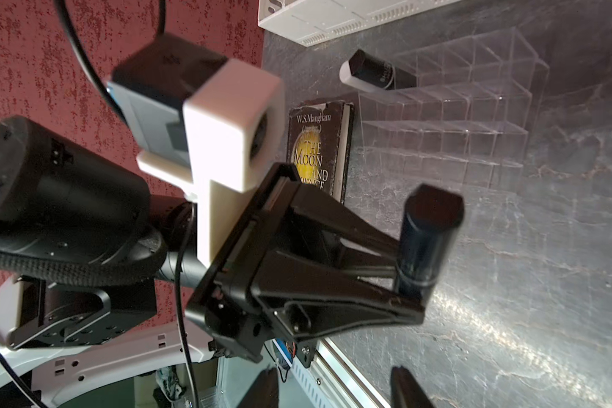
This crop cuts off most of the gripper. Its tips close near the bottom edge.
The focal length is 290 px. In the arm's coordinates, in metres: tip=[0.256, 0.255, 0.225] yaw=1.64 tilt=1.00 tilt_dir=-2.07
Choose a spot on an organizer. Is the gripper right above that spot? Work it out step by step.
Organizer: at (446, 130)
Spot straight below the gripper: (549, 295)
Offset right in the image ≈ -0.084 m
Offset up in the image ≈ 0.139 m
Image right, in the arm's axes = (cos(yaw), sin(yaw)) = (cos(1.64), sin(1.64)) = (-0.069, 0.998)
Image up, in the arm's axes = (-sin(yaw), cos(yaw)) = (-0.998, -0.069)
Move = offset right × image right + offset up × image up = -0.084 × (-0.069, 0.998) + 0.139 × (-0.998, -0.069) = (-0.133, -0.093) m
Target = tip + move = (0.256, 0.255) + (-0.133, -0.093) = (0.123, 0.162) m
Length of the move = √((-0.133)² + (-0.093)²) = 0.162 m
Lined up (within 0.02 m)? 0.162 ≥ 0.02, so no
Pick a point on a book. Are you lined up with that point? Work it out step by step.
Book: at (319, 132)
Spot straight below the gripper: (549, 295)
Offset right in the image ≈ -0.273 m
Offset up in the image ≈ 0.179 m
Image right, in the arm's axes = (cos(yaw), sin(yaw)) = (cos(1.64), sin(1.64)) = (-0.069, 0.998)
Image up, in the arm's axes = (-sin(yaw), cos(yaw)) = (-0.998, -0.069)
Move = offset right × image right + offset up × image up = -0.273 × (-0.069, 0.998) + 0.179 × (-0.998, -0.069) = (-0.160, -0.285) m
Target = tip + move = (0.256, 0.255) + (-0.160, -0.285) = (0.096, -0.030) m
Length of the move = √((-0.160)² + (-0.285)²) = 0.327 m
Lined up (within 0.02 m)? 0.327 ≥ 0.02, so no
